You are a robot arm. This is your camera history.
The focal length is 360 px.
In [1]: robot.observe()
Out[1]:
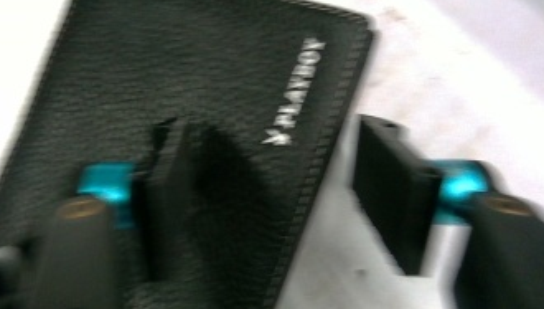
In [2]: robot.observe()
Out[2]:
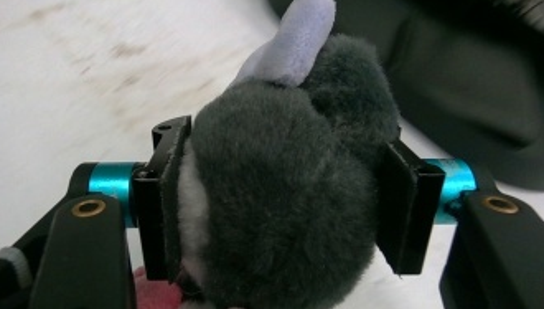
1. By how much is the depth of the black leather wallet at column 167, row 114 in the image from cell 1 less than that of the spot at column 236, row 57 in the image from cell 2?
161 mm
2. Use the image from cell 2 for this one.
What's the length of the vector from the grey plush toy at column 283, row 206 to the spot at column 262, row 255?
13 mm
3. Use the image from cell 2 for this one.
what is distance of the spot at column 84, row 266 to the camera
55 mm
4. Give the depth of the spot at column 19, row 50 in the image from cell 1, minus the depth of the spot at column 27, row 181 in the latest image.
-41 mm
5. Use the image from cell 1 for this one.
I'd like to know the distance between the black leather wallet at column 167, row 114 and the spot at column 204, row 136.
12 mm
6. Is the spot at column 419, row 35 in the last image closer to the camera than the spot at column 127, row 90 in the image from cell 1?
no
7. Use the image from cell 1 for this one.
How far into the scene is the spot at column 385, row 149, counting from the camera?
79 mm
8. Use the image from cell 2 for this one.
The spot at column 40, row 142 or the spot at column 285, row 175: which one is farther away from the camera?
the spot at column 40, row 142
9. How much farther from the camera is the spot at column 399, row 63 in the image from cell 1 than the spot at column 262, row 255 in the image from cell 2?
23 mm
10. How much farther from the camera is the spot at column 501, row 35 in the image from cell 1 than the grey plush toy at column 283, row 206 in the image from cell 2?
21 mm
